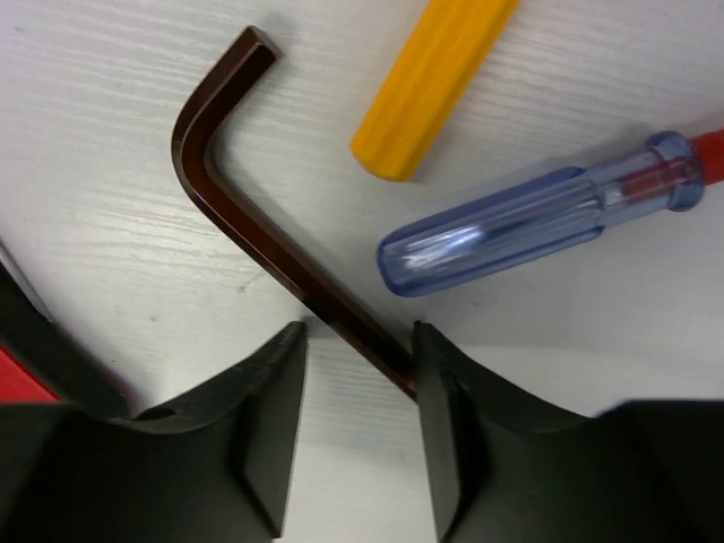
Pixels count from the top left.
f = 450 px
- Depth check: which is nearer the camera, the surface at (713, 122) or the surface at (450, 391)? Format: JSON
- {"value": "surface at (450, 391)"}
- How far away from the viewer does the surface at (145, 263) sit in cm? Format: JSON
- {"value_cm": 14.2}
- What's the depth of the surface at (277, 138) in this frame in cm? Format: JSON
- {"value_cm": 12.1}
- how far past the surface at (464, 188) is the surface at (345, 462), depth-wise
Answer in cm. Format: JSON
- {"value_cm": 5.5}
- Find the distance between the surface at (645, 157) and the camera. Answer in cm. Format: JSON
- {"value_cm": 10.6}
- how far is it the surface at (645, 157) to the surface at (145, 263)
Answer in cm. Format: JSON
- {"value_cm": 14.4}
- distance from the surface at (450, 391) to the surface at (464, 188) in cm? Format: JSON
- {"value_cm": 6.0}
